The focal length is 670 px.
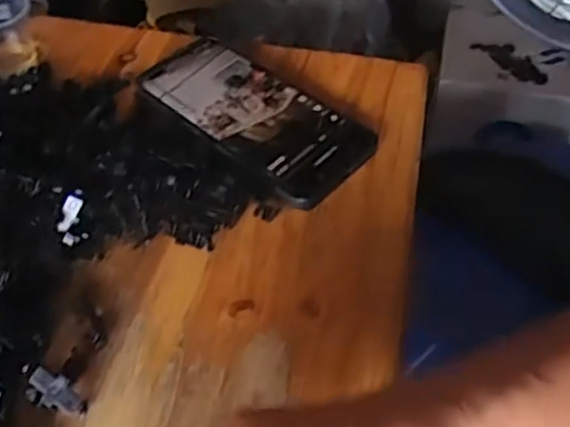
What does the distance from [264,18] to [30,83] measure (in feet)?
1.401

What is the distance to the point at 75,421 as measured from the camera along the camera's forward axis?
0.326 m

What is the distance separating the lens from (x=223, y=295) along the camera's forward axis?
372 mm

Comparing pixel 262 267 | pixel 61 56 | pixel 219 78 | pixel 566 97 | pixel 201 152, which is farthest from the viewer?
pixel 566 97

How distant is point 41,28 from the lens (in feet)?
1.734

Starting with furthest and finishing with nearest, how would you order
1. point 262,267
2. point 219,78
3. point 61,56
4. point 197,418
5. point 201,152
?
point 61,56, point 219,78, point 201,152, point 262,267, point 197,418

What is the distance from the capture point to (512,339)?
34.1 centimetres

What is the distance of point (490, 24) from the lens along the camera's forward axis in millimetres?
916

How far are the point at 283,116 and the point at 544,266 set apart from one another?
0.371 metres

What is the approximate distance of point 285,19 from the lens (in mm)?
834

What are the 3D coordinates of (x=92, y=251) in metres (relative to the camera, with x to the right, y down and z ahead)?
(-0.111, 0.021, 0.390)

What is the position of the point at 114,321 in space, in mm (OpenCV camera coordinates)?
(-91, 56, 365)

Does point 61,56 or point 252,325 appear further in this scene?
point 61,56

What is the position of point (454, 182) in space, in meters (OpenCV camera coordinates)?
(0.165, -0.033, 0.666)

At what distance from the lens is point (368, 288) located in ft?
1.231

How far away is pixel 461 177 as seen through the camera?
26.24 inches

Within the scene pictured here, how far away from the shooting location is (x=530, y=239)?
682 mm

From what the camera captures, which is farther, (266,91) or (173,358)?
(266,91)

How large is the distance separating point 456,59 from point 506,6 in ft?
0.339

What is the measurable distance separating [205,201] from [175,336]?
0.081m

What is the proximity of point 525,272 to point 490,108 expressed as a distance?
250mm

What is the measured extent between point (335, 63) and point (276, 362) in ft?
0.811

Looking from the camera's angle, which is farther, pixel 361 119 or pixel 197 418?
pixel 361 119
